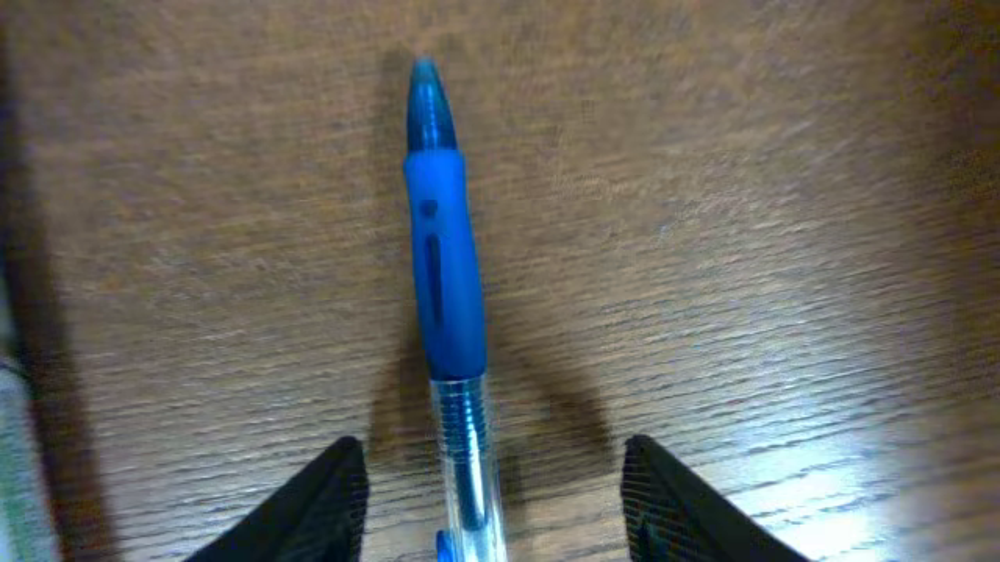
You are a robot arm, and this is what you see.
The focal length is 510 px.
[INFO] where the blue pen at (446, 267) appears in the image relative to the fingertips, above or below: above
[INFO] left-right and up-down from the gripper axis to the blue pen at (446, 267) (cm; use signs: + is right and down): (-0.9, -3.4)
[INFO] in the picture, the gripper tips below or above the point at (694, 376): below
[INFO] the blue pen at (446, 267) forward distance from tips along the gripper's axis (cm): 1.4
